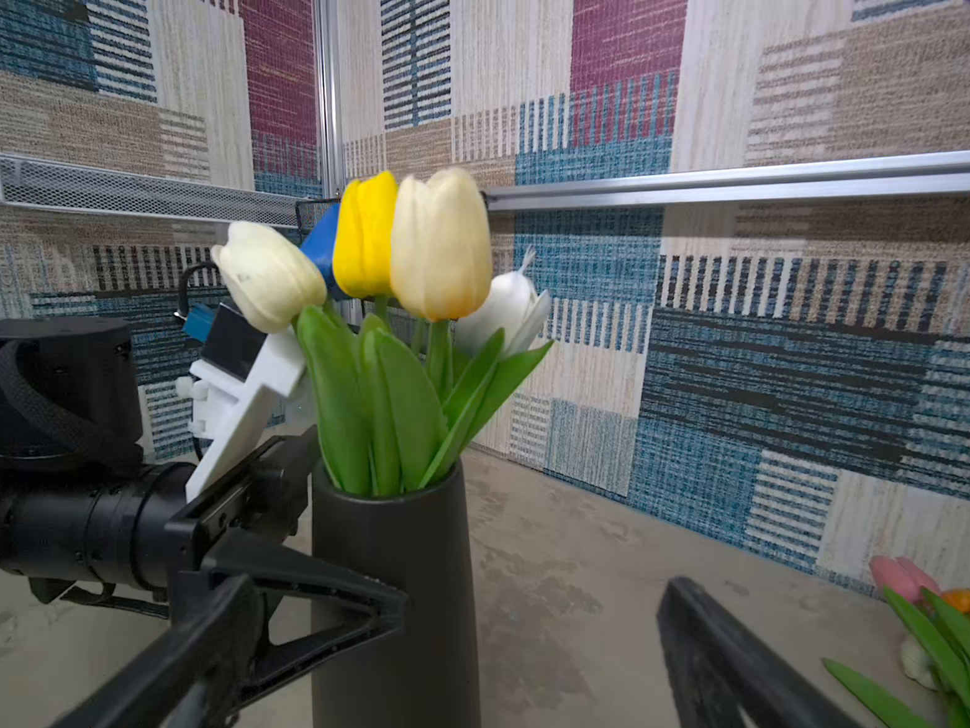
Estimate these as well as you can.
Q: If you index the photo as a matrix with rows counted from the top, does the flower at column 443, row 231 sit in an earlier row than the black vase? Format: JSON
A: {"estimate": "yes"}
Q: Which side of the photo, bottom or top, should a crop start from so that the yellow tulip at column 368, row 200 disappears before the black vase? Format: JSON
A: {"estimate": "top"}
